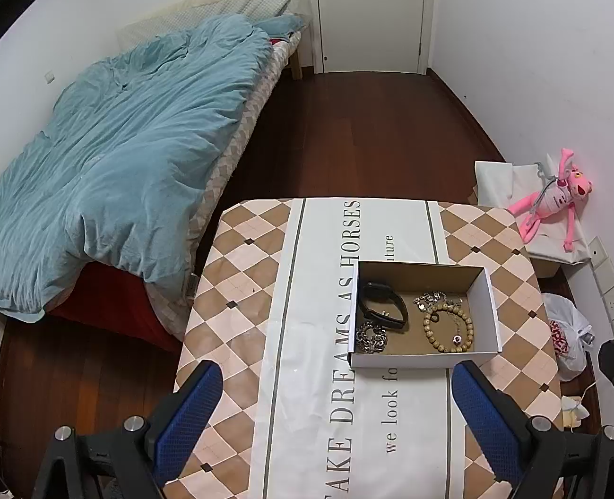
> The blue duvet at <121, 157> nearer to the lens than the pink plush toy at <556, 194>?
yes
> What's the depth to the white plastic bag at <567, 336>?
0.513 m
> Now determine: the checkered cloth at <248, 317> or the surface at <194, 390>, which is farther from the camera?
the checkered cloth at <248, 317>
